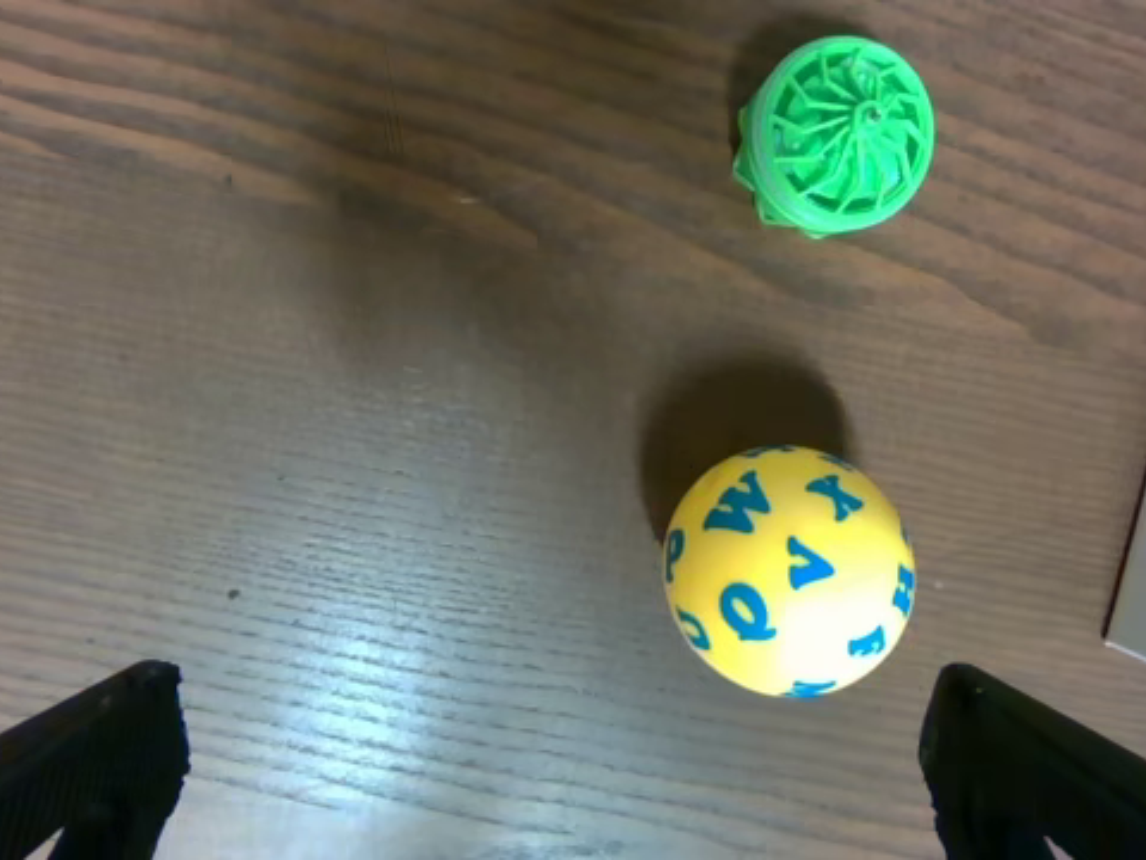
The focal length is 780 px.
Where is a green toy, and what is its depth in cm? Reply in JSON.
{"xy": [836, 120], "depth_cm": 20.5}
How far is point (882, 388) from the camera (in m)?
0.24
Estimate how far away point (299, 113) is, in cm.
21.8
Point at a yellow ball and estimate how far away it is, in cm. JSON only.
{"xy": [789, 557], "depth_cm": 18.2}
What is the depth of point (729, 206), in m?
0.23
